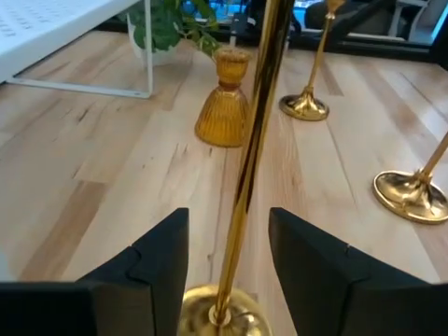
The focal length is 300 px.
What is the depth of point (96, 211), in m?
0.26
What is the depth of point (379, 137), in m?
0.38
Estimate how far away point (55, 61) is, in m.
0.51
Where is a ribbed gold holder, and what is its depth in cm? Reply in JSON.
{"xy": [225, 110], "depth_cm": 33.4}
